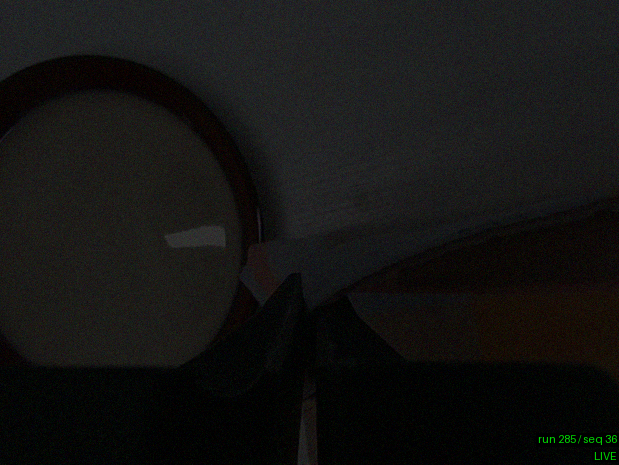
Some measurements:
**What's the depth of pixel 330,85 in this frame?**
0.25 metres

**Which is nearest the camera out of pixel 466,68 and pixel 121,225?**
pixel 466,68

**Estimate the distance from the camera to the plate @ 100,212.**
0.28 metres

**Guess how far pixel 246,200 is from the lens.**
0.25 metres

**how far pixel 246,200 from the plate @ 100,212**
0.09 metres

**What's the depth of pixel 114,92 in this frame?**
0.27 metres

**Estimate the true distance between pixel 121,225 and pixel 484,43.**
0.22 metres

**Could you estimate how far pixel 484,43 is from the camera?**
0.23 metres

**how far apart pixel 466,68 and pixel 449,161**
0.05 metres

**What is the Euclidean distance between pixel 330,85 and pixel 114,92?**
0.12 metres

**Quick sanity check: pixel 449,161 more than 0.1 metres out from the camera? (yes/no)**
yes

